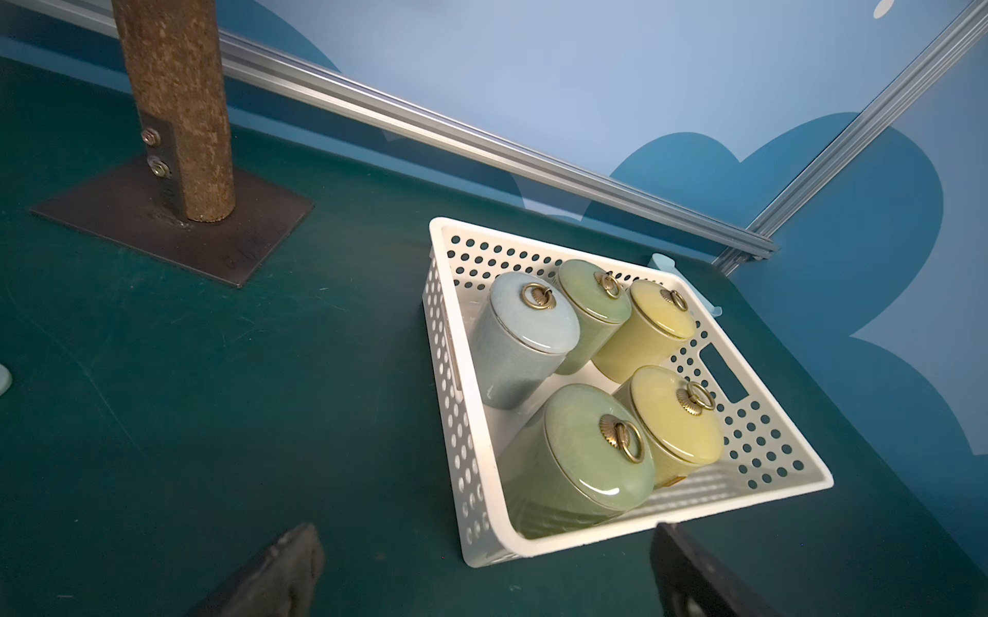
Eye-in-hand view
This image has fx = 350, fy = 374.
**Question:** Suppose the image is cut down the middle and the two halves trade places. Would the part of the metal base plate at (115, 209) then sit in the right-hand half?
**Answer:** yes

**Question:** To centre the white perforated basket at (770, 466) in the next shot, should the wrist yaw left or right?
**Answer:** right

**Question:** Sorting the image centre and the metal base plate at (115, 209) by x ascending, which comes first, the centre or the object?
**Answer:** the object

